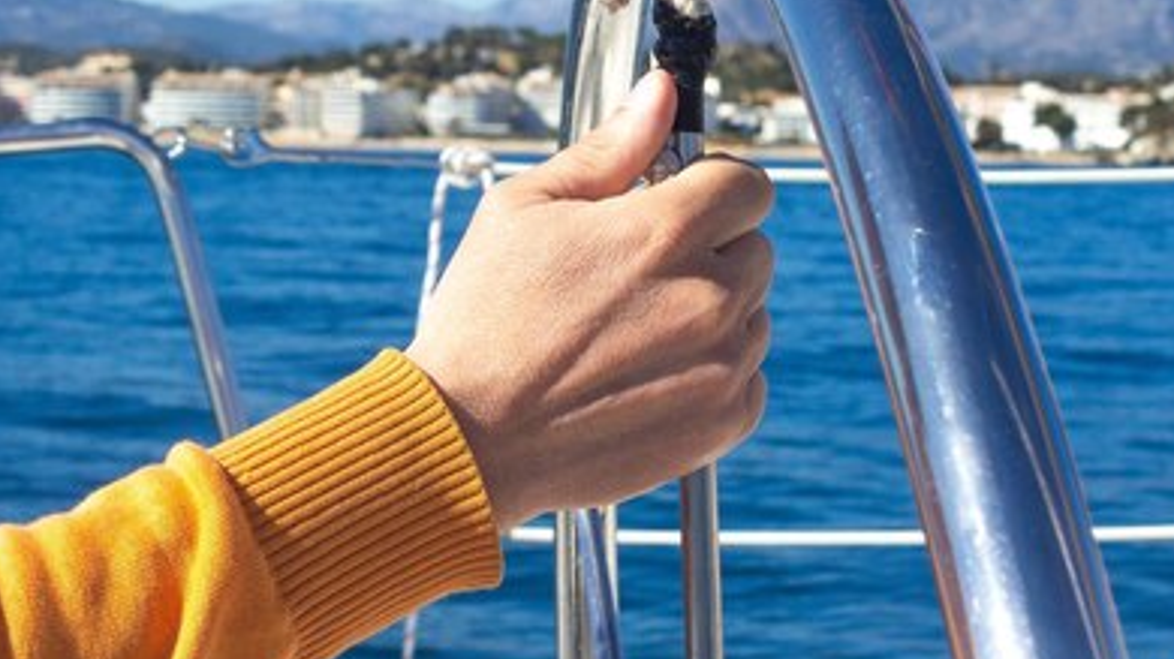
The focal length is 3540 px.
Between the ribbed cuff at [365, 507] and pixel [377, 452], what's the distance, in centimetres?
1.6
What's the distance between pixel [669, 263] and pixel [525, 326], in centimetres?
4.5
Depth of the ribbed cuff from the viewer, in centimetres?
100.7
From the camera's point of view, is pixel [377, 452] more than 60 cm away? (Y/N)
Y
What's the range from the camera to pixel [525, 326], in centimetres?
100.2
